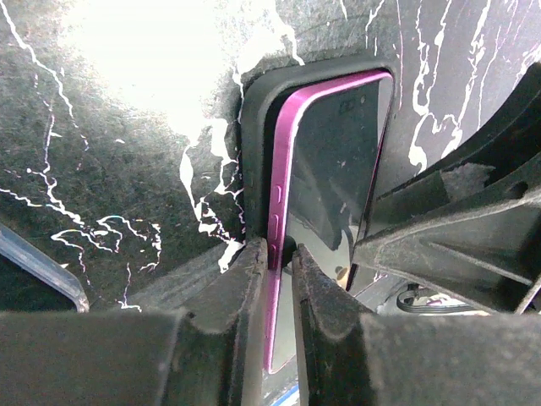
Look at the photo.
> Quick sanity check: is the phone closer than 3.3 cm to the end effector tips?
no
